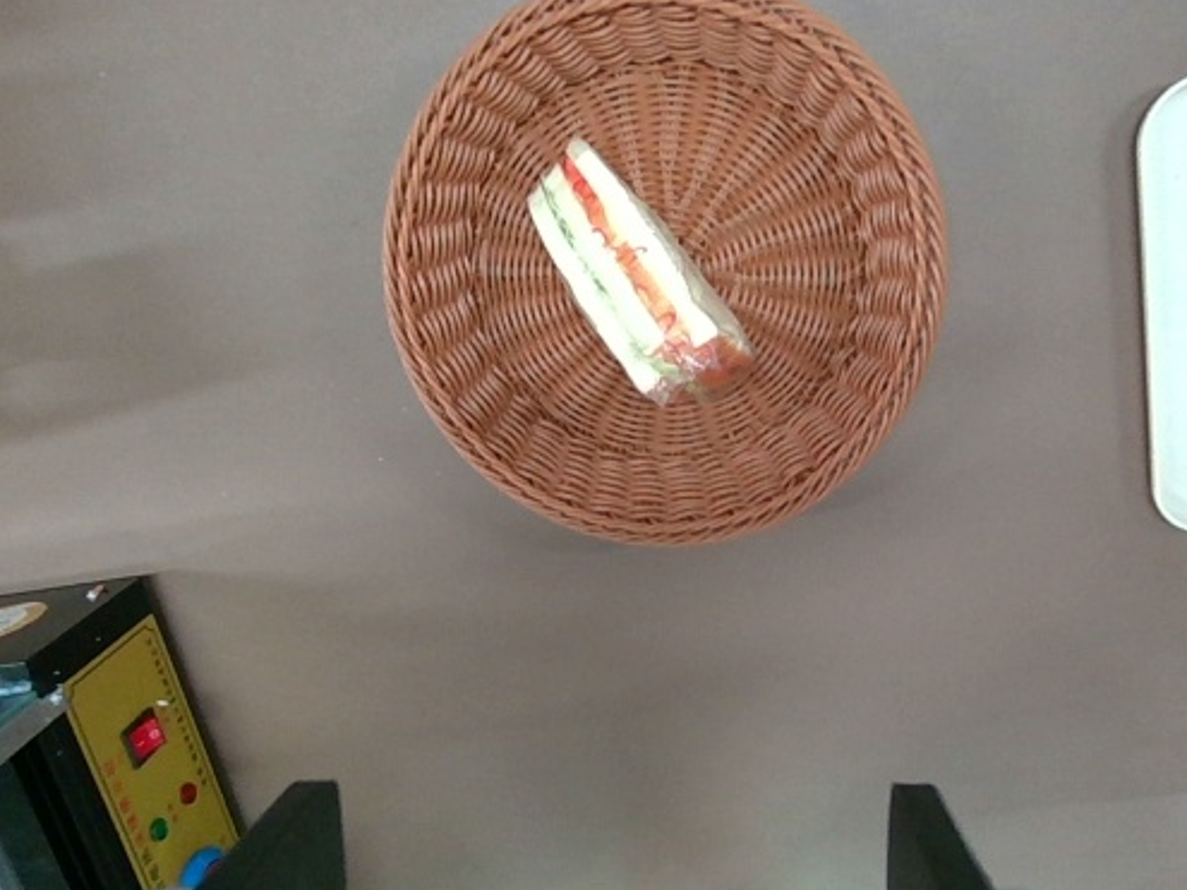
Which is narrower when measured in real life, the sandwich or the basket at (473,392)?
the sandwich
Please state how far the basket at (473,392) has to travel left/right, up/down and forward/back, in directions relative to the camera, to get to the sandwich at (636,274).
right by 9.7 cm, up by 4.6 cm, back by 8.3 cm
